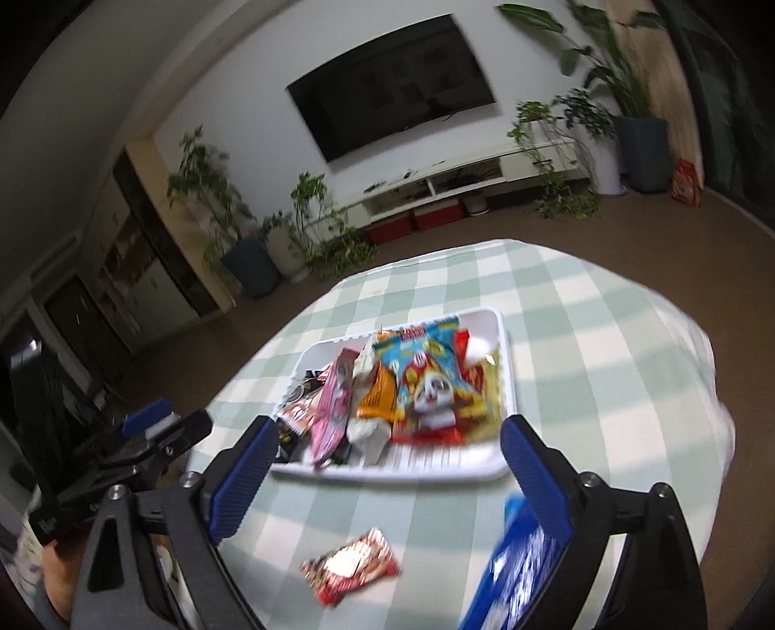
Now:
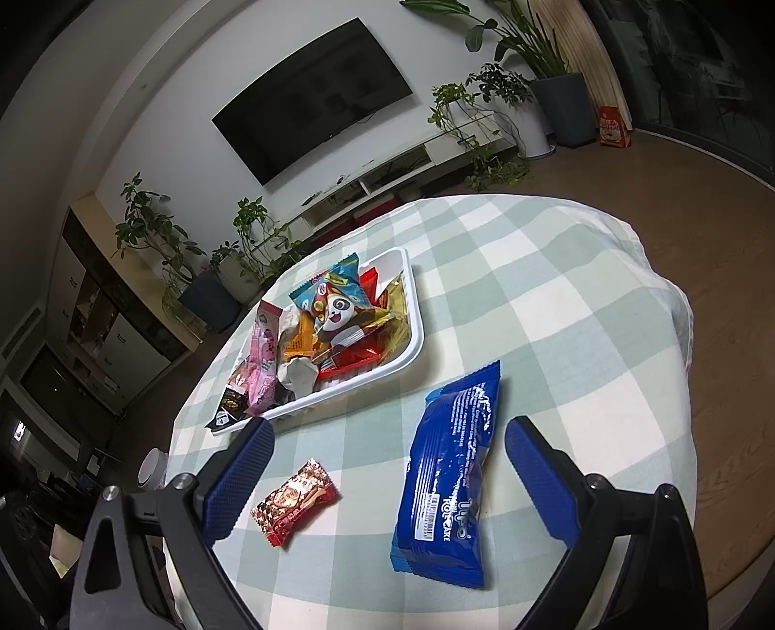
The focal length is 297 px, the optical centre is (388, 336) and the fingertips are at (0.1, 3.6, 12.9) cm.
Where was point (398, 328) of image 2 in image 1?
[488, 417]
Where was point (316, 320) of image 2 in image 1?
[403, 386]
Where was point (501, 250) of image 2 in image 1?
[597, 345]
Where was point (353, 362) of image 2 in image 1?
[431, 437]
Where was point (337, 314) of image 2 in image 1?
[434, 396]
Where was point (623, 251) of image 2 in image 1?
[704, 386]
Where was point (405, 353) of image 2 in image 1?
[492, 452]
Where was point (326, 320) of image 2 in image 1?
[420, 398]
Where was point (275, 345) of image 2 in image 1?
[349, 396]
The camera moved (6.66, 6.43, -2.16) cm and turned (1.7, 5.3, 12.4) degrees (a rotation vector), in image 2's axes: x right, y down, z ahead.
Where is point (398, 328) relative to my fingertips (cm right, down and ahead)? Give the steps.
Same point in image 1: (488, 417)
Lens distortion: too large to triangulate
Estimated depth: about 25.1 cm
Right of the camera = (x - centre x) * depth / focal length = (398 - 388) * 25.1 / 297 = 0.8 cm
Down from the camera = (y - centre y) * depth / focal length = (328 - 336) * 25.1 / 297 = -0.7 cm
Offset = (right, down, depth) - fingertips = (0.8, -0.7, 25.1) - (0.1, 3.6, 12.9) = (0.7, -4.3, 12.2) cm
Is that point where the fingertips would close? no
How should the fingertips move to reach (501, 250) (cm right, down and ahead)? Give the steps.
Same point in image 1: (597, 345)
Lens distortion: noticeable, but triangulation still works here
Without the rotation = (597, 345) rotated by (-1.7, -5.3, -12.4) degrees = (557, 313)
Shift in y = 313 - 250 = 63 px
Pixels from centre = 313 - 336 = -23 px
Depth = (focal length * move down - pixels from centre * move ahead) / shift = (297 * 6.43 - (-23) * (-2.16)) / 63 = (1909.71 - 49.68) / 63 = 1860.03 / 63 = 29.5 cm
Right of the camera: about 12.1 cm
Down from the camera: about -9.3 cm
Offset = (right, down, depth) - fingertips = (12.1, -9.3, 29.5) - (0.1, 3.6, 12.9) = (12.0, -12.9, 16.6) cm
Is that point where the fingertips would close? no
